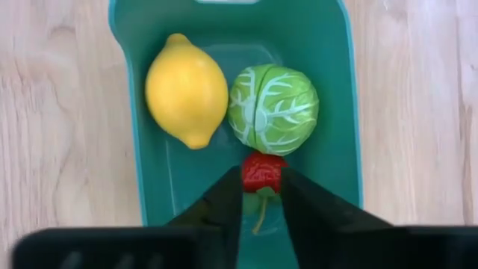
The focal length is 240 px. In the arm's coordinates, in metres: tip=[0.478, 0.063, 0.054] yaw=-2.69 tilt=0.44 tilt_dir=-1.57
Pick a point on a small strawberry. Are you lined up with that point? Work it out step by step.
Small strawberry: pixel (262, 171)
Where the gripper would land: (251, 174)
Gap right in the picture ≈ 0.005 m
Gap up in the picture ≈ 0.002 m
Picture right, in the arm's axes = (cos(yaw), sin(yaw)) = (cos(-2.69), sin(-2.69)) = (-0.900, -0.436)
Picture up, in the arm's axes = (-sin(yaw), cos(yaw)) = (0.436, -0.900)
Move = gap right · picture right + gap up · picture up = 0.005 · (-0.900, -0.436) + 0.002 · (0.436, -0.900) = (-0.004, -0.004) m
Target = tip + move = (0.478, 0.063) + (-0.004, -0.004) = (0.474, 0.059) m
Length of the move = √((-0.004)² + (-0.004)²) = 0.006 m
Lined up (within 0.02 m)? 0.006 < 0.02, so yes
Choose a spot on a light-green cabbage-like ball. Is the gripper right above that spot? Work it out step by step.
Light-green cabbage-like ball: pixel (272, 110)
Where the gripper would land: (251, 174)
Gap right in the picture ≈ 0.007 m
Gap up in the picture ≈ 0.032 m
Picture right, in the arm's axes = (cos(yaw), sin(yaw)) = (cos(-2.69), sin(-2.69)) = (-0.900, -0.436)
Picture up, in the arm's axes = (-sin(yaw), cos(yaw)) = (0.436, -0.900)
Move = gap right · picture right + gap up · picture up = 0.007 · (-0.900, -0.436) + 0.032 · (0.436, -0.900) = (0.008, -0.032) m
Target = tip + move = (0.478, 0.063) + (0.008, -0.032) = (0.486, 0.031) m
Length of the move = √(0.008² + (-0.032)²) = 0.033 m
Lined up (within 0.02 m)? 0.033 ≥ 0.02, so no
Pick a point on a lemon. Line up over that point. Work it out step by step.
Lemon: pixel (187, 89)
Where the gripper would land: (251, 174)
Gap right in the picture ≈ -0.034 m
Gap up in the picture ≈ 0.041 m
Picture right, in the arm's axes = (cos(yaw), sin(yaw)) = (cos(-2.69), sin(-2.69)) = (-0.900, -0.436)
Picture up, in the arm's axes = (-sin(yaw), cos(yaw)) = (0.436, -0.900)
Move = gap right · picture right + gap up · picture up = -0.034 · (-0.900, -0.436) + 0.041 · (0.436, -0.900) = (0.048, -0.022) m
Target = tip + move = (0.478, 0.063) + (0.048, -0.022) = (0.526, 0.041) m
Length of the move = √(0.048² + (-0.022)²) = 0.053 m
Already lined up (within 0.02 m)? 0.053 ≥ 0.02, so no
